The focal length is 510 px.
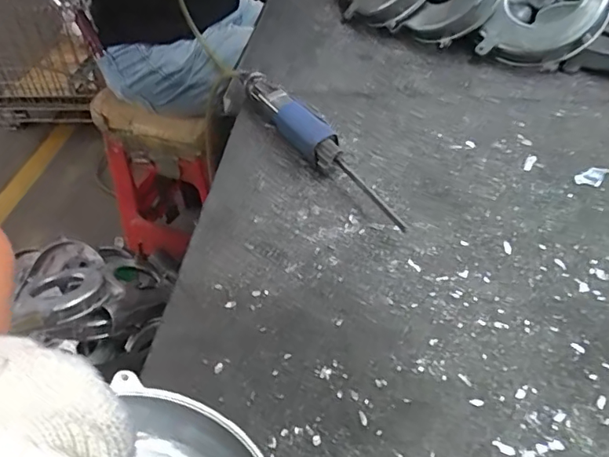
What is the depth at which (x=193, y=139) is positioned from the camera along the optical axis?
3.193ft

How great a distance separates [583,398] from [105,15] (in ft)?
2.897

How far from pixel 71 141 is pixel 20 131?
0.632 ft

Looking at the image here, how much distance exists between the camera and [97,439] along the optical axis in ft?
0.572

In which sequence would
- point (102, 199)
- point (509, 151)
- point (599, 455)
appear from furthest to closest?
point (102, 199), point (509, 151), point (599, 455)

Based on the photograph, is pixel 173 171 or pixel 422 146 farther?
pixel 173 171

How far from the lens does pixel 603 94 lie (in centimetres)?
56.7

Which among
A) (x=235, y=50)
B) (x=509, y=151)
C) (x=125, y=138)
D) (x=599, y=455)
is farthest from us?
(x=125, y=138)

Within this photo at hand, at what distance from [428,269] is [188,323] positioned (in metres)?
0.181

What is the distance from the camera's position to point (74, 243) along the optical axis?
97.2 centimetres

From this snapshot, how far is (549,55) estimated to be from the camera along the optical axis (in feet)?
1.951

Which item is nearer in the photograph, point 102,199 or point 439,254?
point 439,254

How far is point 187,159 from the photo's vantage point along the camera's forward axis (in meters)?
1.026

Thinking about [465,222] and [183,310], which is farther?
[465,222]

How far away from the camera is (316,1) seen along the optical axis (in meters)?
0.818

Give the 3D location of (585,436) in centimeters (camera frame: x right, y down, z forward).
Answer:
(15.9, 11.8, 29.7)

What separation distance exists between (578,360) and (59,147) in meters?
1.875

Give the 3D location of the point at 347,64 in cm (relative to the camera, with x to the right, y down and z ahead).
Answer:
(5.4, -20.9, 64.3)

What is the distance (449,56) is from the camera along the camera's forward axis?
2.099 feet

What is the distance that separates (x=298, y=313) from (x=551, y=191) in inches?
9.72

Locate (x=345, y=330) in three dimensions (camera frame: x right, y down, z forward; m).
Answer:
(0.028, 0.069, 0.354)

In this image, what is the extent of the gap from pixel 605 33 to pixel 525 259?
419mm

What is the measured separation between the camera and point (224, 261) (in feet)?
1.322
